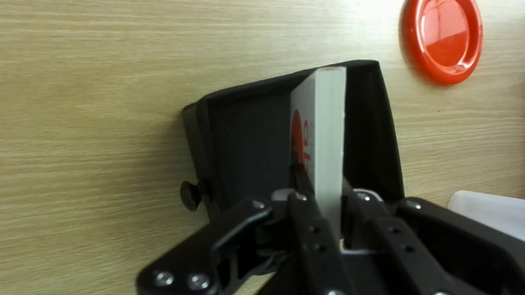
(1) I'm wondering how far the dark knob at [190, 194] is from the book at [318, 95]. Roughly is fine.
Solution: 14 cm
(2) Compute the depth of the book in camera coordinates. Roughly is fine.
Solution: 13 cm
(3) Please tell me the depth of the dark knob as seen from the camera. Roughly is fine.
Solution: 23 cm
